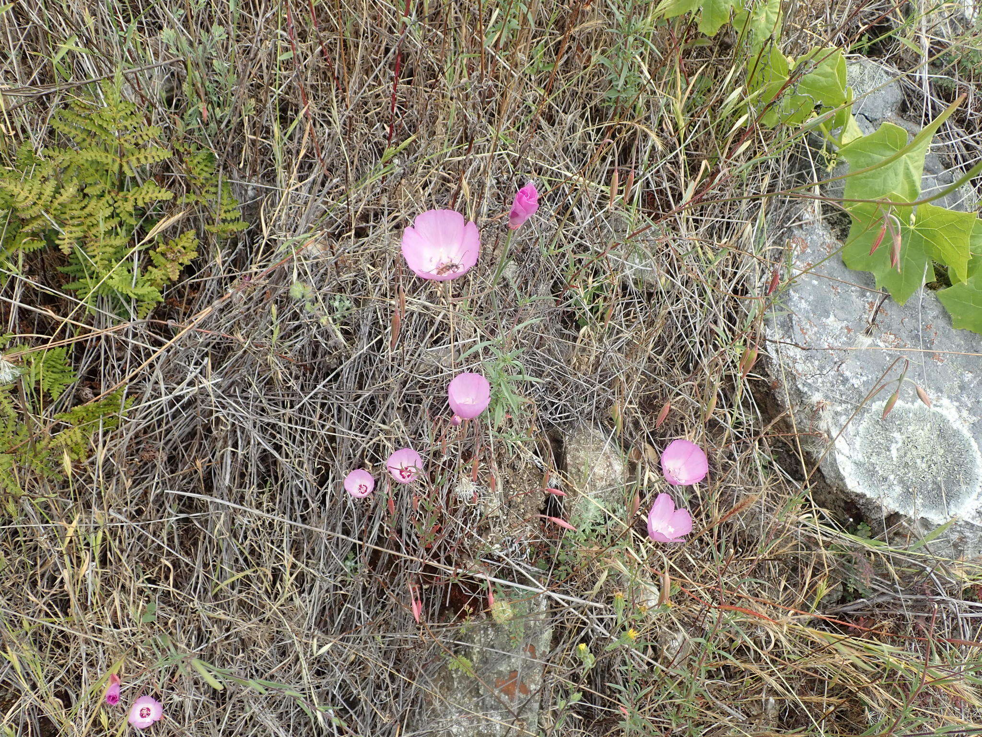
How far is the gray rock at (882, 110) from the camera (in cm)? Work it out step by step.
Endpoints: (847, 64), (960, 104)
True size ~ 10.5 cm
Size in the image = sqrt((960 - 847)**2 + (104 - 64)**2) = 120 px
Focal length ~ 790 px
Depth = focal length * true size / size in the image = 790 * 10.5 / 120 = 69.1 cm
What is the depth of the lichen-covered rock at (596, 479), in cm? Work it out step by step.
Endpoints: (584, 421), (584, 523)
True size ~ 7.6 cm
Size in the image = 523 - 421 = 102 px
Depth = focal length * true size / size in the image = 790 * 7.6 / 102 = 58.9 cm
